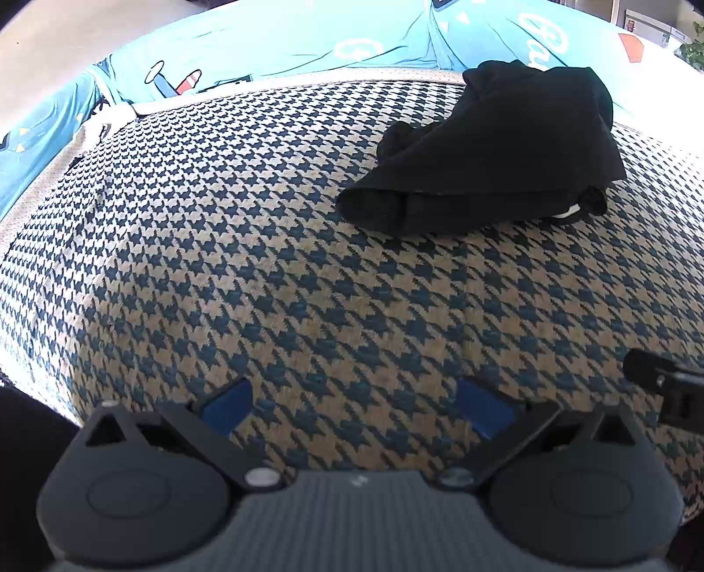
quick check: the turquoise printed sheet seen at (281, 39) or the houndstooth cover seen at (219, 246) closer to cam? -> houndstooth cover
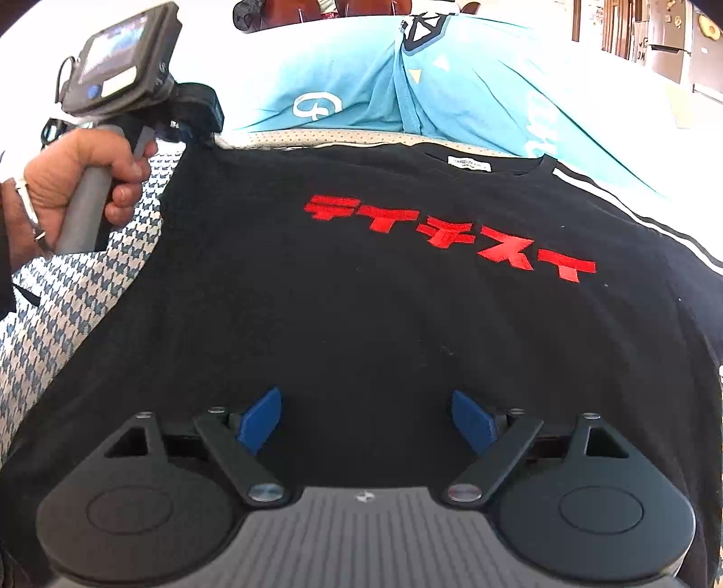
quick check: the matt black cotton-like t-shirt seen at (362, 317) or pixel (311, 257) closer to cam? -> matt black cotton-like t-shirt seen at (362, 317)
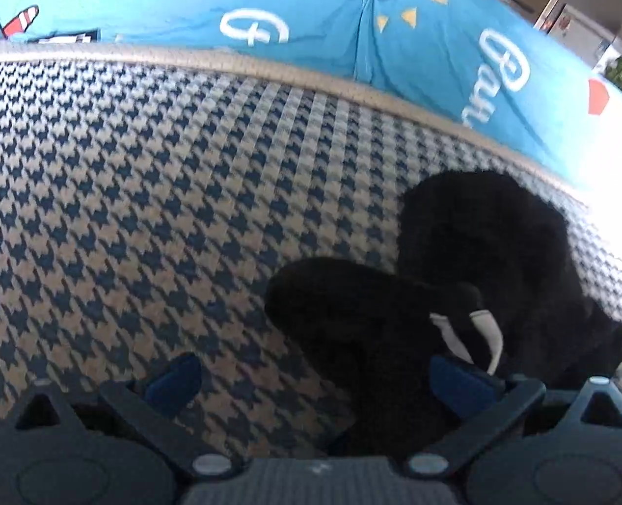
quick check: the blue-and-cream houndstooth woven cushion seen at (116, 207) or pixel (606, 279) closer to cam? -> blue-and-cream houndstooth woven cushion seen at (116, 207)
